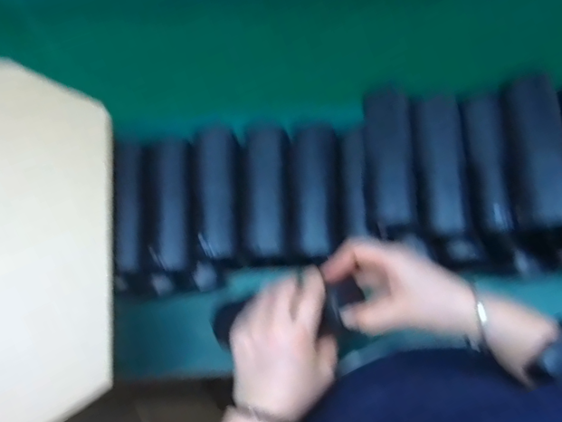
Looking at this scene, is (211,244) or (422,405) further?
(211,244)

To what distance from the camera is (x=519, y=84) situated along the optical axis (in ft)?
1.711

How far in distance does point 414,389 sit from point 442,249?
221 millimetres

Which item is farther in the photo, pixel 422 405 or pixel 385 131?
pixel 385 131

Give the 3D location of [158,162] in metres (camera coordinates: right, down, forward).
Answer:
(-0.147, -0.058, 0.615)

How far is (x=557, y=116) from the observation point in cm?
50.0

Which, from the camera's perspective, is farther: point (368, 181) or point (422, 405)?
point (368, 181)

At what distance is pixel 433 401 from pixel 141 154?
1.432ft

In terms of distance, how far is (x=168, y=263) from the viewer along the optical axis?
1.862 ft

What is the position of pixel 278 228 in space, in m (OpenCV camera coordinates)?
(-0.003, 0.020, 0.574)

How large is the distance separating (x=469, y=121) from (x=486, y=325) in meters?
0.245

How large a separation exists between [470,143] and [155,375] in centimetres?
46.0

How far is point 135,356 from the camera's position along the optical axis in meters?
0.626

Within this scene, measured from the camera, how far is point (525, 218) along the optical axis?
498 millimetres

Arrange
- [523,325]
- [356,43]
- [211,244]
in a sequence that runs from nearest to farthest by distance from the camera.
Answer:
[523,325] → [211,244] → [356,43]

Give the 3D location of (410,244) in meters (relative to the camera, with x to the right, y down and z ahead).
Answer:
(0.144, 0.038, 0.566)

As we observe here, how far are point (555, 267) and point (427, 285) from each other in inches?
11.80

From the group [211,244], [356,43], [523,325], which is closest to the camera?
[523,325]

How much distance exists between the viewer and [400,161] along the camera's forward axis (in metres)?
0.545

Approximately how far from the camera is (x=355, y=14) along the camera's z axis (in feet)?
5.787

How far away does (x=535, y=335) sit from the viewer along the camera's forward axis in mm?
388

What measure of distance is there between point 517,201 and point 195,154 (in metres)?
0.364

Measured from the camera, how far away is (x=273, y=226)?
57.5 centimetres
